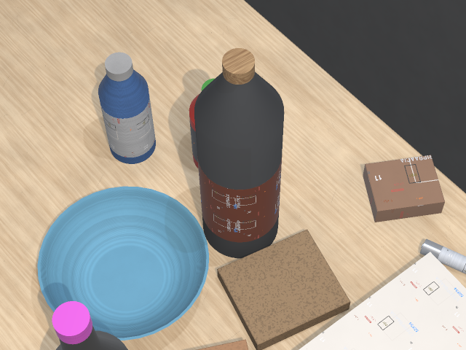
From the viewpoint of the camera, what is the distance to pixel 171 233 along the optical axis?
1.167 meters

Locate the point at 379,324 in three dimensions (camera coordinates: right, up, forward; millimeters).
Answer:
(158, -161, 1094)

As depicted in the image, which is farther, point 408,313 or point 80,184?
point 80,184

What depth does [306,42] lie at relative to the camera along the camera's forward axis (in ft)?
5.894

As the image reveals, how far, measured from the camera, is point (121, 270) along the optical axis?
3.802 feet

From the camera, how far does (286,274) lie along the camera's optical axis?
113.5 centimetres

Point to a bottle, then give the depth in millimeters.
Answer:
[127,111], 1144 millimeters

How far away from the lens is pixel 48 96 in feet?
4.239

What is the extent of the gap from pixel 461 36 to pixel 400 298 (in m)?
0.478

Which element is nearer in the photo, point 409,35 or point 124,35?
point 124,35

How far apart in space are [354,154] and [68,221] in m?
0.354

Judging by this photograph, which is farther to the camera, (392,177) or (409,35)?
(409,35)

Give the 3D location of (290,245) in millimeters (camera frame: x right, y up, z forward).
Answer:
(66, -80, 1153)

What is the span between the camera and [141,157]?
1230 millimetres

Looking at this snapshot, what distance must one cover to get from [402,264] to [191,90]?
349 mm

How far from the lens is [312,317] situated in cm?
110.7

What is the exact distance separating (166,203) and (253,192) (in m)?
0.151

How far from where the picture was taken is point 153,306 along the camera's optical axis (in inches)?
44.66
